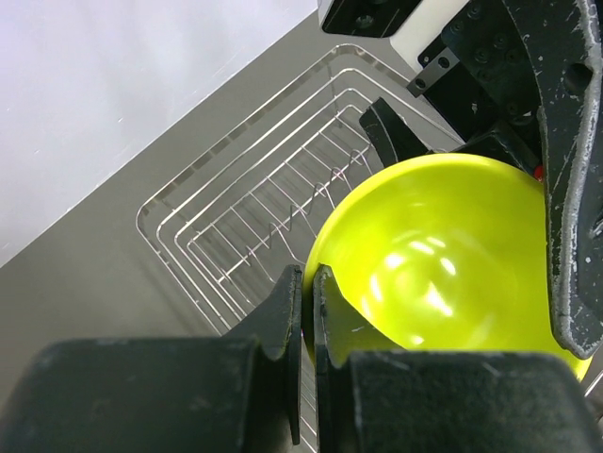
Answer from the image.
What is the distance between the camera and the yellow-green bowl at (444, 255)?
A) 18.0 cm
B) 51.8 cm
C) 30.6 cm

A

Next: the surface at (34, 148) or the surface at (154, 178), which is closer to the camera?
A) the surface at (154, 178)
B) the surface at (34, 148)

B

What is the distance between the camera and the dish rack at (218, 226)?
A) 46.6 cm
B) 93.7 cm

A

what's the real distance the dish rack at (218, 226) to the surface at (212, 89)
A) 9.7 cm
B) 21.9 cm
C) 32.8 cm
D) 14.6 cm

B

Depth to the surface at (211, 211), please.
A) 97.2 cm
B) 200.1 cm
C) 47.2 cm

C

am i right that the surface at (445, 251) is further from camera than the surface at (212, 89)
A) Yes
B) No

B

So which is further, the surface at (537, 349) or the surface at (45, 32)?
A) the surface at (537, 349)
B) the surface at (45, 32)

B

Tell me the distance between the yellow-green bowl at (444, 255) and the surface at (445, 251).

0.2 cm.

